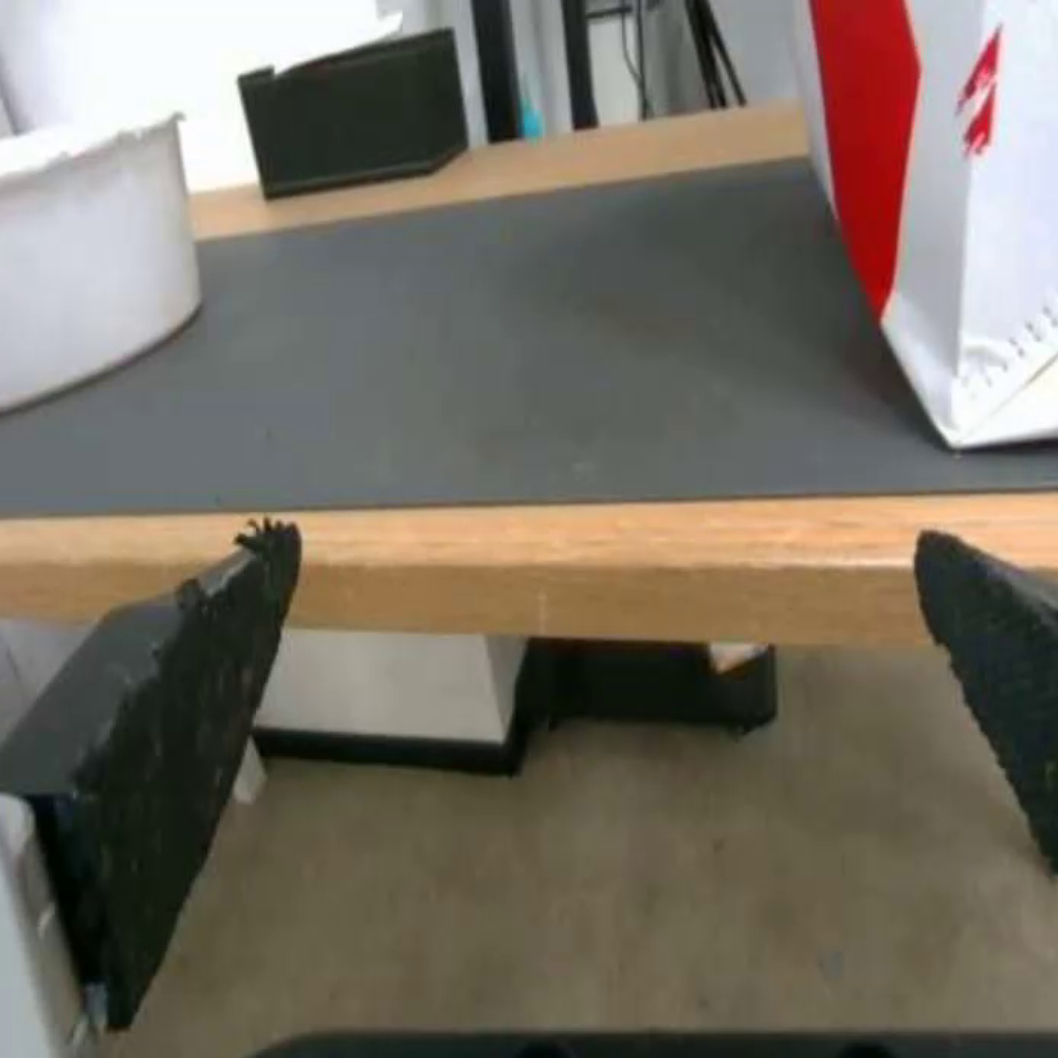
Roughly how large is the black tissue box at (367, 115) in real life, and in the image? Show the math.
Actual size ≈ 21.9 cm
Edge pixels: (252, 141), (461, 95)
Apparent size = √((461 - 252)² + (141 - 95)²) = 214 px
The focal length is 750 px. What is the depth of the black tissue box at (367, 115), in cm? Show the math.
Distance = focal length × actual size / apparent size = 750 × 21.9 / 214 = 76.8 cm
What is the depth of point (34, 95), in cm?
94.7
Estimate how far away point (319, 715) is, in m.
1.39
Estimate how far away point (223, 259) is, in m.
0.62
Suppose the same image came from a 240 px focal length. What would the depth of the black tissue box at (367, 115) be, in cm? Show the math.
Distance = focal length × actual size / apparent size = 240 × 21.9 / 214 = 24.6 cm
